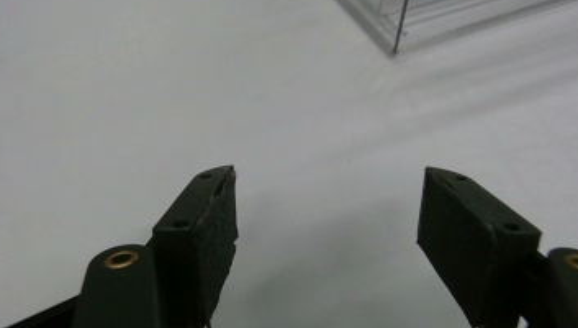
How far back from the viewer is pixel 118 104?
0.178 m

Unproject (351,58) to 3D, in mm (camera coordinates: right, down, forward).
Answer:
(33, -56, 191)

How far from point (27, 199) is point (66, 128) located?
39 millimetres

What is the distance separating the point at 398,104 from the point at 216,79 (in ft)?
0.302

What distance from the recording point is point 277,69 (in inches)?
7.40

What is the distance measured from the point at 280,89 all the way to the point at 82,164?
0.097 metres

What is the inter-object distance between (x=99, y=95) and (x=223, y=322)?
132 mm

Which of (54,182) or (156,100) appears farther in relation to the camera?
(156,100)

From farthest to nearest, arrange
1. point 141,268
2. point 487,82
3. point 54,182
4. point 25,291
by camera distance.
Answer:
point 487,82
point 54,182
point 25,291
point 141,268

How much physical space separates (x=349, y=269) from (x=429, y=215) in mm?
43

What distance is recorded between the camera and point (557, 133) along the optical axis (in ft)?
0.508

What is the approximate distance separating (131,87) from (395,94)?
0.134 metres

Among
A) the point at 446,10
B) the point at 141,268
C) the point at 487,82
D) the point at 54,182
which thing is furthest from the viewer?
the point at 446,10

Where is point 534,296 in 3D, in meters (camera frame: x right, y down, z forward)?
(0.045, 0.024, 0.064)

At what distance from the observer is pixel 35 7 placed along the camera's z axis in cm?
23.3

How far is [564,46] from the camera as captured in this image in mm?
188

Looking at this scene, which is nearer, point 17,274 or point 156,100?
point 17,274

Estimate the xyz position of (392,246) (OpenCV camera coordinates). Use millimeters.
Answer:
(38, 30, 129)

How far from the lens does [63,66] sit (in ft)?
0.647

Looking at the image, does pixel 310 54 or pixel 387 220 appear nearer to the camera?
pixel 387 220

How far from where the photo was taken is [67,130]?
0.170m

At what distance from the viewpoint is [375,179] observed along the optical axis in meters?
0.146

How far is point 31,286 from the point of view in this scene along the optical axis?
0.127 metres
